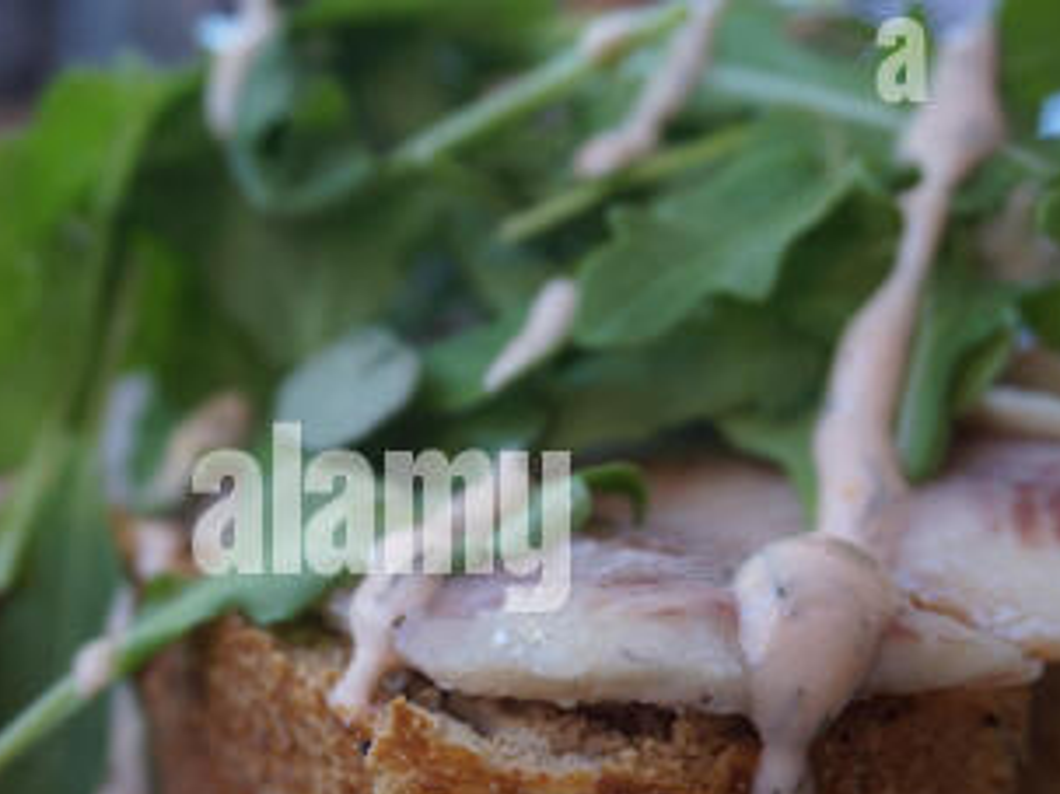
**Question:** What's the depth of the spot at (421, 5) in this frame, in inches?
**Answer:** I'd say 11.0 inches.

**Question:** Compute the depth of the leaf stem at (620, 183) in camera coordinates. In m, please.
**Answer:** Depth: 0.263 metres.

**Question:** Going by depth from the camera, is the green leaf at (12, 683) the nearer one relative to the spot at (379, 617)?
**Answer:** No.

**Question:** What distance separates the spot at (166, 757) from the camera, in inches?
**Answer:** 10.5 inches, roughly.

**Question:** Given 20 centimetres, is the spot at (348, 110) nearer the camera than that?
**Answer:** No.

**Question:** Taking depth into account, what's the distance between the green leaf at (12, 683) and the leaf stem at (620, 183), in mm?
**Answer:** 82 millimetres

